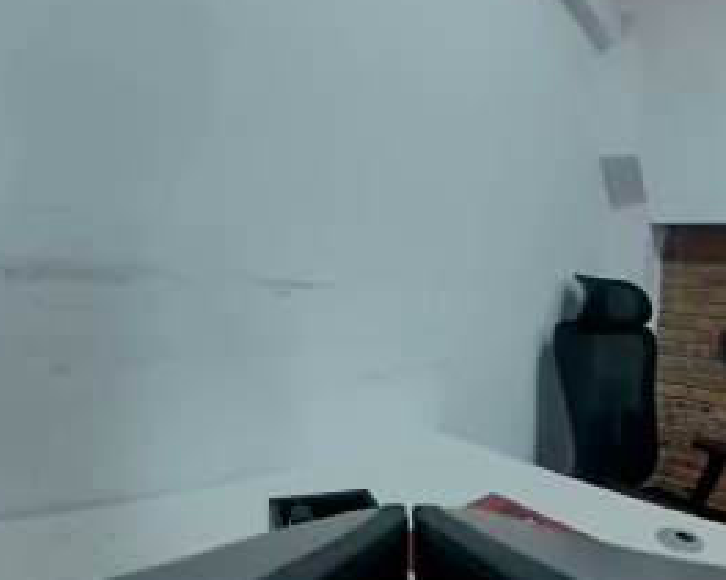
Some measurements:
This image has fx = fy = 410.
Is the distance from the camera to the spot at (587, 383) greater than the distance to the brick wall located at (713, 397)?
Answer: nope
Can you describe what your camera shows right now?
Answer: Your gripper is over a white table with a black box and a flat red item, beside a scuffed pale wall, with a black office chair and a brick wall to the right.
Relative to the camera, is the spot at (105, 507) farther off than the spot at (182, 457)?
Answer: nope
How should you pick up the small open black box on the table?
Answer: Grip it gently by a side wall, keeping it level
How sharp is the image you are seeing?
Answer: Rather soft and slightly blurry
